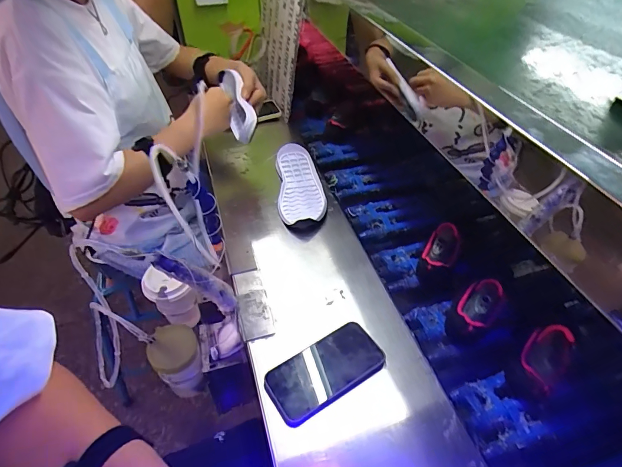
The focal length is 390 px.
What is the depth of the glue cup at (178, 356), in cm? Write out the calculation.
Opposite edges: (180, 325), (180, 397)
Physical size ≈ 12.0 cm
Size in pixels = 397 - 325 = 72 px
Distance from the camera = focal length × physical size / size in pixels = 390 × 12.0 / 72 = 65.0 cm
